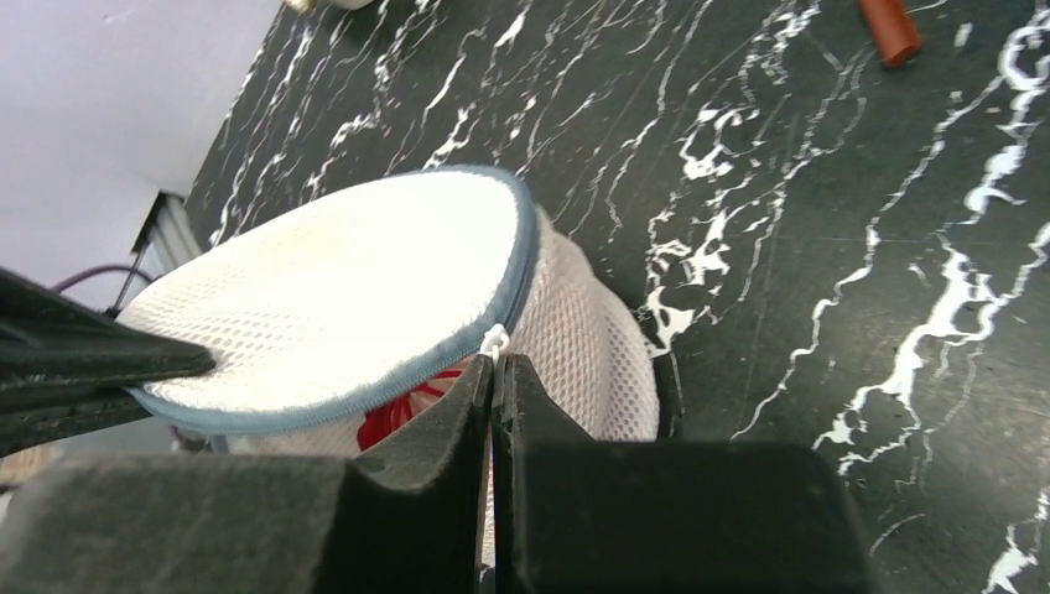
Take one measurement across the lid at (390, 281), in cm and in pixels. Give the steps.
Physical size ≈ 13.1 cm
Opposite edges: (139, 398), (535, 215)
Size in pixels = √((535 − 139)² + (398 − 215)²) = 436 px
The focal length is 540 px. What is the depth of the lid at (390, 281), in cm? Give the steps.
Distance = focal length × physical size ÷ size in pixels = 540 × 13.1 ÷ 436 = 16.2 cm
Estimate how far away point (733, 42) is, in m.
0.285
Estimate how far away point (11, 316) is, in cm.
15.6
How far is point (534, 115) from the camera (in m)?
0.356
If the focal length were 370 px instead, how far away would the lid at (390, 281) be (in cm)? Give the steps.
Distance = focal length × physical size ÷ size in pixels = 370 × 13.1 ÷ 436 = 11.1 cm
